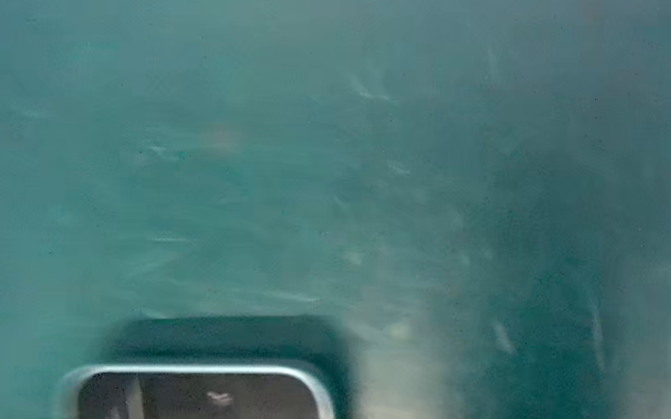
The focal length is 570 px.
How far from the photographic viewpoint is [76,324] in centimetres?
18.2

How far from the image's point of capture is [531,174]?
137 millimetres

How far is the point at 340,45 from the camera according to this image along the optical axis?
0.152m

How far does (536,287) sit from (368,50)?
70 millimetres

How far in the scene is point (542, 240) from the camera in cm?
13.7

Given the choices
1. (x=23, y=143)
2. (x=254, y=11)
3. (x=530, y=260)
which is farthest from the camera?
(x=23, y=143)

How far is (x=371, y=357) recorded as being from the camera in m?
0.154

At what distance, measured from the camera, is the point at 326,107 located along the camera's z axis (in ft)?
0.506

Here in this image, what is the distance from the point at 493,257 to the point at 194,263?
3.18 inches

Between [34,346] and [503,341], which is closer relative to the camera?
[503,341]

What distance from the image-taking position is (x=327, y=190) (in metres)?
0.155

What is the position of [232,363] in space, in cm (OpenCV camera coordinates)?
(-2.5, 3.8, 16.0)

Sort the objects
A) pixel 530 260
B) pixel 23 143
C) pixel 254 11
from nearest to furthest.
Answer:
pixel 530 260 → pixel 254 11 → pixel 23 143

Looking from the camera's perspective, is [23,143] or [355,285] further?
[23,143]

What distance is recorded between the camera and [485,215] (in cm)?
14.1

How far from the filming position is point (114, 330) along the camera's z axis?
179mm

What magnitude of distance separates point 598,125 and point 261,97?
86 millimetres

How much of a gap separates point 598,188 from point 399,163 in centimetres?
5.1

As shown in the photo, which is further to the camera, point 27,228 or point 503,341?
point 27,228

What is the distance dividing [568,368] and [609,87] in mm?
68

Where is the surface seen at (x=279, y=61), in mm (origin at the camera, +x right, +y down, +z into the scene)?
(-12, -35, 158)

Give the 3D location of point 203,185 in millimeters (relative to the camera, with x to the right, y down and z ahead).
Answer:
(-32, -5, 167)
